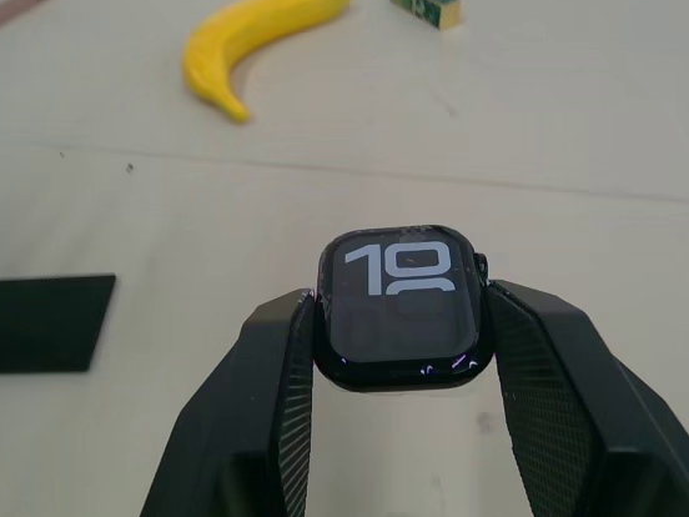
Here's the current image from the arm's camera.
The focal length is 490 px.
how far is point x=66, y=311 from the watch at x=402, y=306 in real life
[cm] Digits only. 20
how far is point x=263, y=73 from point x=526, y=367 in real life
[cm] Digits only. 34
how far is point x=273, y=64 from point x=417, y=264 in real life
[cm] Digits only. 32
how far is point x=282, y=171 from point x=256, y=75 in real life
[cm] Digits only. 11
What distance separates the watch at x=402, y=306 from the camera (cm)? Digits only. 10
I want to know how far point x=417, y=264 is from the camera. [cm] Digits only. 10
